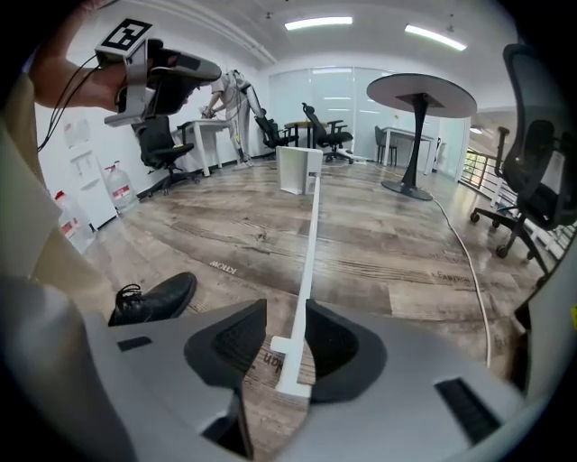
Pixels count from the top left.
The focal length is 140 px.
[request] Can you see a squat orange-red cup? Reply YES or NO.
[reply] NO.
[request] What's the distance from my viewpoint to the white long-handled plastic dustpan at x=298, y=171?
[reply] Around 0.639 m.
